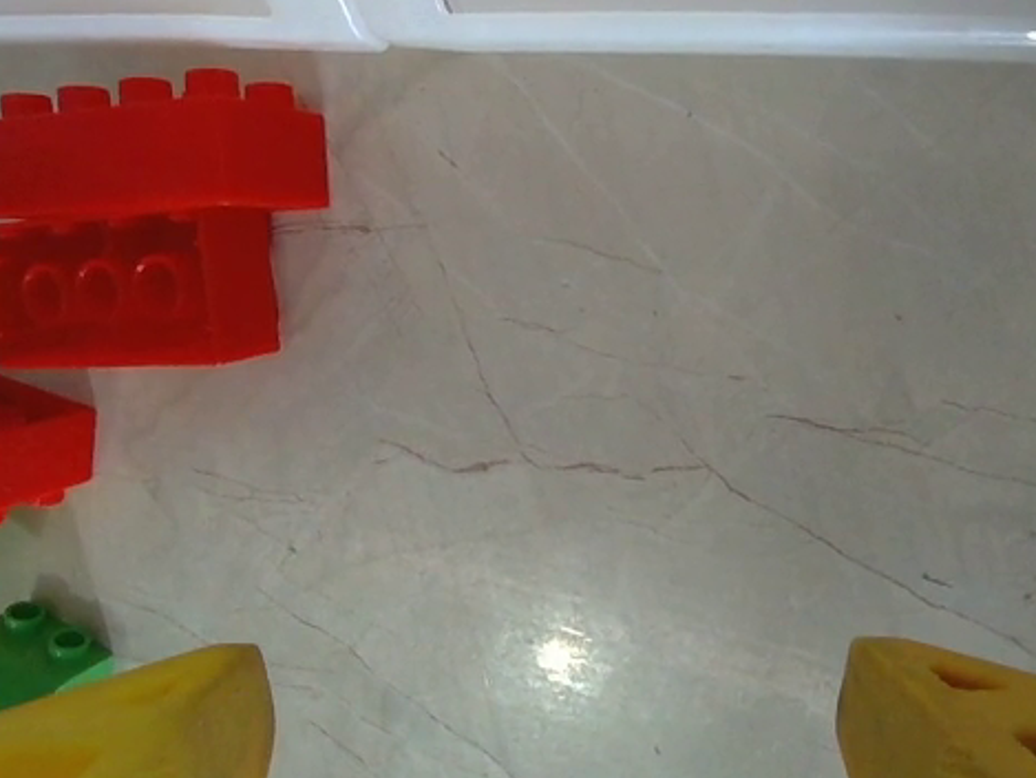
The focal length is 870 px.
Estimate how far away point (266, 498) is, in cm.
19.8
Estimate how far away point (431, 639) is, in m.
0.19
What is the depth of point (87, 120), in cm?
16.0
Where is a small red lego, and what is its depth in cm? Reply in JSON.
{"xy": [213, 144], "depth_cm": 15.1}
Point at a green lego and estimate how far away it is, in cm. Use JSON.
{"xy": [23, 657], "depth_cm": 21.1}
